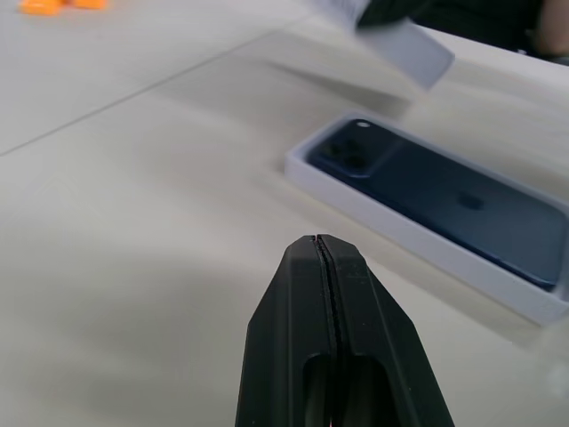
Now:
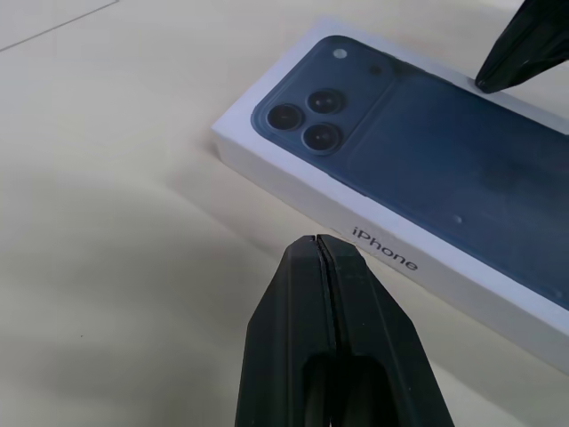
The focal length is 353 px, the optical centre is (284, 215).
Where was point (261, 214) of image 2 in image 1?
[310, 209]
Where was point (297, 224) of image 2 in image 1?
[335, 216]
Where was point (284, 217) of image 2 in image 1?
[325, 211]
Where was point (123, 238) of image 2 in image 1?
[216, 220]
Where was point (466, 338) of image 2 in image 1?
[458, 294]
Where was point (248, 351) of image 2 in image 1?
on the gripper
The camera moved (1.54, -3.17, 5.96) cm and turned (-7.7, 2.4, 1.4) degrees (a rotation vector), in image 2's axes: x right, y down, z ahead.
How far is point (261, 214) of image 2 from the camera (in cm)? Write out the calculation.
In image 1: (310, 209)
Lens distortion: small
Corrected for the turn = (310, 209) rotated by (7.7, -2.4, -1.4) degrees = (295, 161)
Disparity in y = 161 - 214 = -53 px
Pixels from centre = 161 - 215 = -54 px
Depth = (focal length * move down - pixels from centre * move ahead) / disparity = (353 * (-3.17) - (-54) * 5.96) / (-53) = (-1119.01 - (-321.84)) / (-53) = -797.17 / (-53) = 15.0 cm
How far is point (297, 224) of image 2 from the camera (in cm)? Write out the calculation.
In image 1: (335, 216)
Lens distortion: small
Corrected for the turn = (335, 216) rotated by (7.7, -2.4, -1.4) degrees = (320, 167)
Disparity in y = 167 - 224 = -57 px
Pixels from centre = 167 - 215 = -48 px
Depth = (focal length * move down - pixels from centre * move ahead) / disparity = (353 * (-3.17) - (-48) * 5.96) / (-57) = (-1119.01 - (-286.08)) / (-57) = -832.93 / (-57) = 14.6 cm
